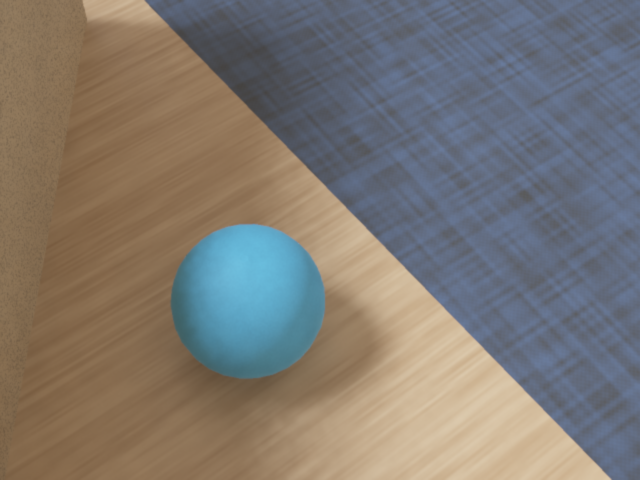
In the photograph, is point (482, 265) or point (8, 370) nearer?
point (8, 370)

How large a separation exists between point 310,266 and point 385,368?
0.184 ft

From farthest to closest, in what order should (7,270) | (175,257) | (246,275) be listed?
(175,257) → (7,270) → (246,275)

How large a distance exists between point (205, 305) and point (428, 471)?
101 millimetres

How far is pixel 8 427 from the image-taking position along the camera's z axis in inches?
13.51

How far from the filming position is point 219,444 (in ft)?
1.14

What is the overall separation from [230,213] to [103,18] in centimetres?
14.0

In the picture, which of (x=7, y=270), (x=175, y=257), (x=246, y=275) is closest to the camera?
(x=246, y=275)

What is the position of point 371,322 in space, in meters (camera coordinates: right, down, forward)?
(0.021, 0.033, 0.377)

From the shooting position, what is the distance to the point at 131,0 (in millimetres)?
483

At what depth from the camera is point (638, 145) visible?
17.03 inches

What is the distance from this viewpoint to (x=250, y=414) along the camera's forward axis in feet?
1.16

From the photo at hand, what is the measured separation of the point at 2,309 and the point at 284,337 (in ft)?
0.33

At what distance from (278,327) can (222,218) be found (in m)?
0.09

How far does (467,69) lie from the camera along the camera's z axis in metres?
0.46

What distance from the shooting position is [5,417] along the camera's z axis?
0.34 meters

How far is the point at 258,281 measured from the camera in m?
0.32

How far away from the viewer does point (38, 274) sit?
0.38m

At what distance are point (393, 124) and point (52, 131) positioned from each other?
0.501 ft

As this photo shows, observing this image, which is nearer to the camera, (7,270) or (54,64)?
(7,270)

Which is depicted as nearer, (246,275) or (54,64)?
(246,275)

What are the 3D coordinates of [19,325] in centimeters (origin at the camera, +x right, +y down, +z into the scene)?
(-11.4, 3.2, 35.7)

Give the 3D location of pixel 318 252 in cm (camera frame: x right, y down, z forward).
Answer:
(-0.1, 0.5, 39.6)
